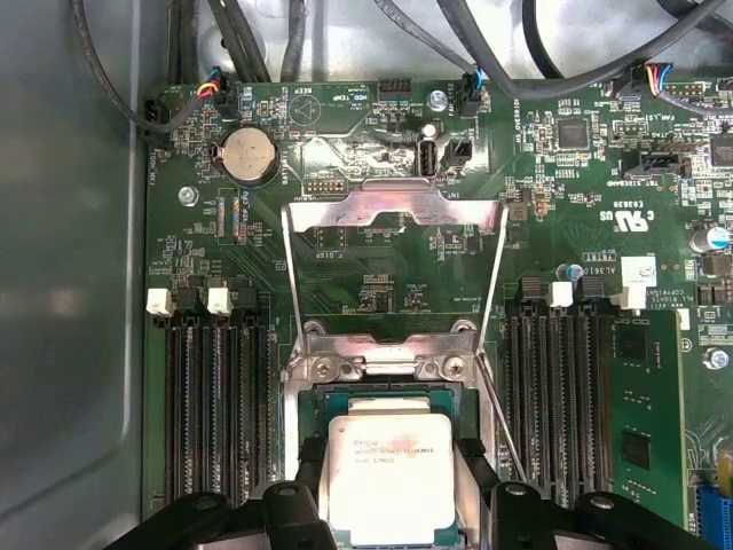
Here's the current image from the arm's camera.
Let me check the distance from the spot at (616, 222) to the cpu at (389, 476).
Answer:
The distance is about 125mm.
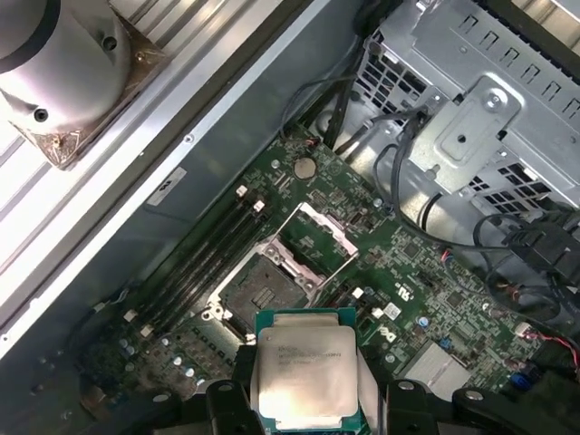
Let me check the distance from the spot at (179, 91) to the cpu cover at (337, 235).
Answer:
The distance is about 217mm.
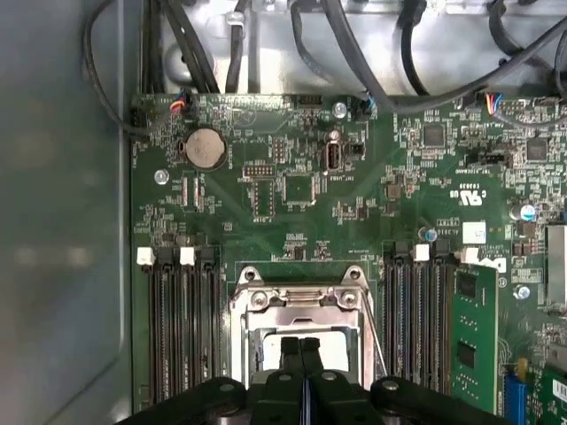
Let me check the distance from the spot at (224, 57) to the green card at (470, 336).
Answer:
The distance is about 199mm.
